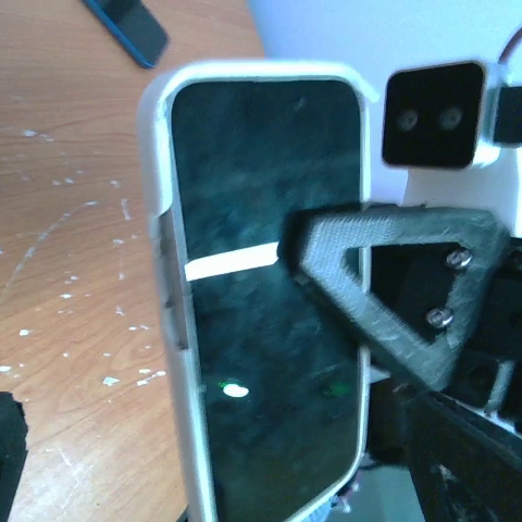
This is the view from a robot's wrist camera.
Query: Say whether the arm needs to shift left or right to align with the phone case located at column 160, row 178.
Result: It's left for the phone case located at column 160, row 178.
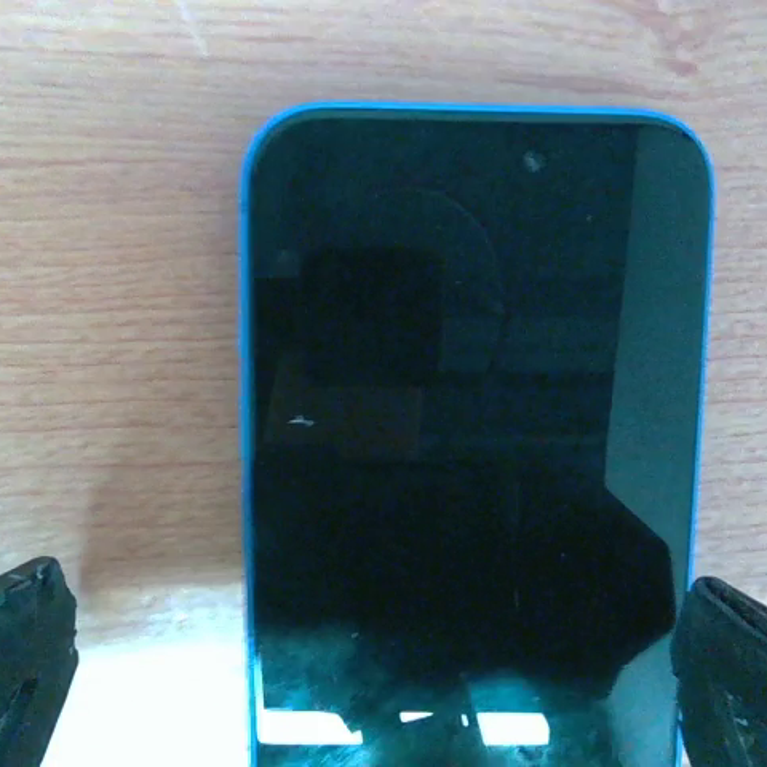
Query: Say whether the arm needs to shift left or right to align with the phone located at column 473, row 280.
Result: It's right for the phone.
